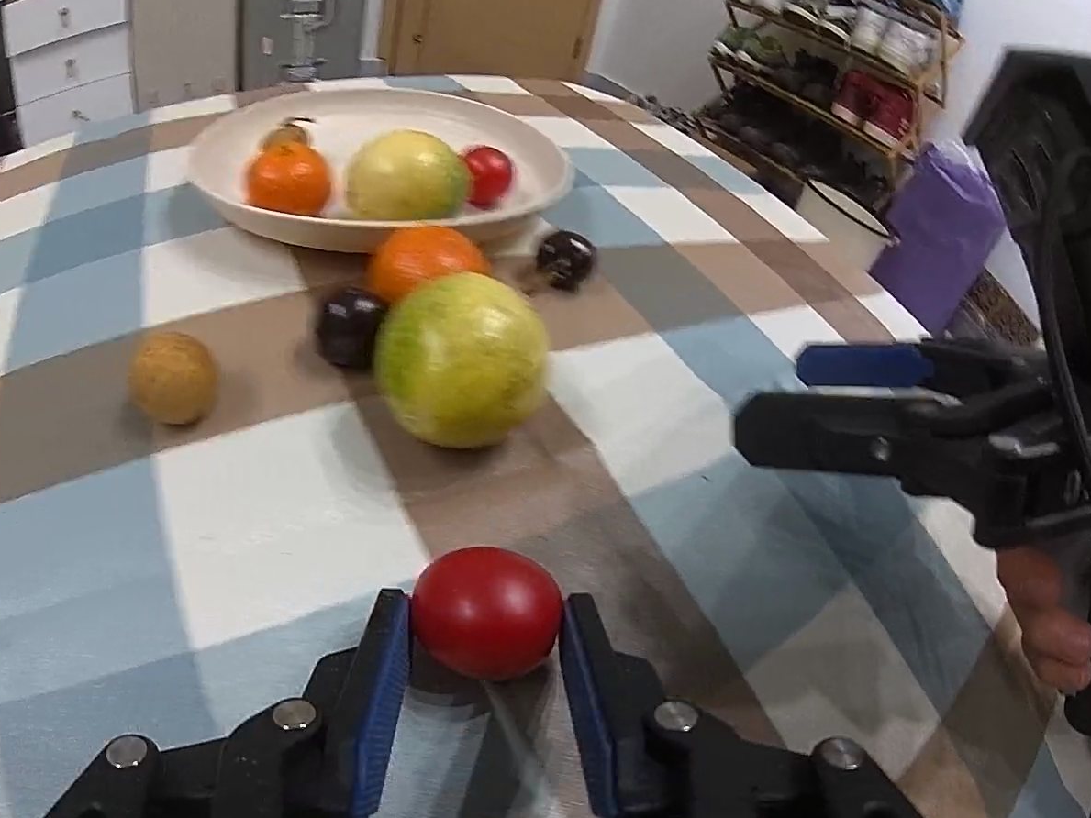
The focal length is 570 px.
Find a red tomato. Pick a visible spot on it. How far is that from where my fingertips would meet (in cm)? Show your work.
Where the fingertips would meet: pixel (483, 611), depth ~ 13.1 cm
Red tomato: pixel (487, 610), depth ~ 11.2 cm
Ahead = object depth - fingertip depth = 11.2 - 13.1 = -1.9 cm
Right of the fingertips ~ 0.1 cm
Down from the fingertips ~ -0.5 cm
Distance = sqrt(ahead**2 + right**2 + down**2) = sqrt((-1.9)**2 + 0.1**2 + (-0.5)**2) = 2.0 cm
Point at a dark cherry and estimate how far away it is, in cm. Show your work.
Position in the image: (563, 258)
Opposite edges: (544, 239), (586, 278)
Apparent span = sqrt((586 - 544)**2 + (278 - 239)**2) = 57 px
Physical span ~ 2.8 cm
Distance = focal length * physical span / apparent span = 570 * 2.8 / 57 = 28.0 cm
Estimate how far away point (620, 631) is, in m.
0.170
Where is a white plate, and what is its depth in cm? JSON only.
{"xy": [344, 117], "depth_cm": 36.2}
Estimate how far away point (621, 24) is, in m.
2.189
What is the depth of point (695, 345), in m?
0.272
